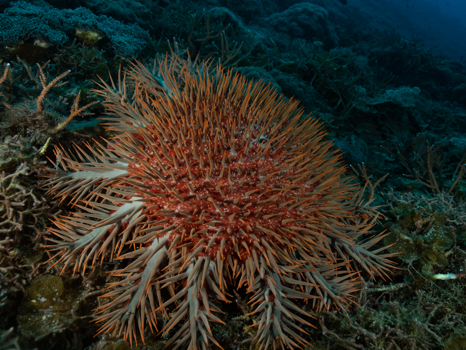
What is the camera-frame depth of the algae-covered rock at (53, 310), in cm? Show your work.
Opposite edges: (43, 274), (43, 337)
Physical size parallel to the image plane: about 5.2 cm
Size in pixels = 337 - 274 = 63 px
Focal length: about 330 px
Distance from the camera = focal length * physical size / size in pixels = 330 * 5.2 / 63 = 27.2 cm
